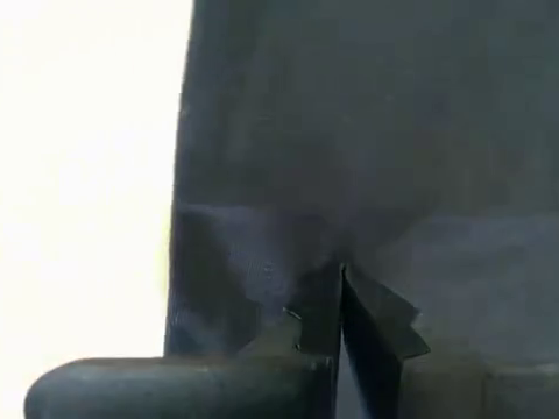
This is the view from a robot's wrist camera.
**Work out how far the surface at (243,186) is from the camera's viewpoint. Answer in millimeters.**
104 millimetres

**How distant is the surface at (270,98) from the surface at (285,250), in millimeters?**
44 millimetres

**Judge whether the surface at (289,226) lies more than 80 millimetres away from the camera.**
yes

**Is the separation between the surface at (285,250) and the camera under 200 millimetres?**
yes

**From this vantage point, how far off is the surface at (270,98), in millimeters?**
100 millimetres

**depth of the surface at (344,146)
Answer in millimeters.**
110 millimetres

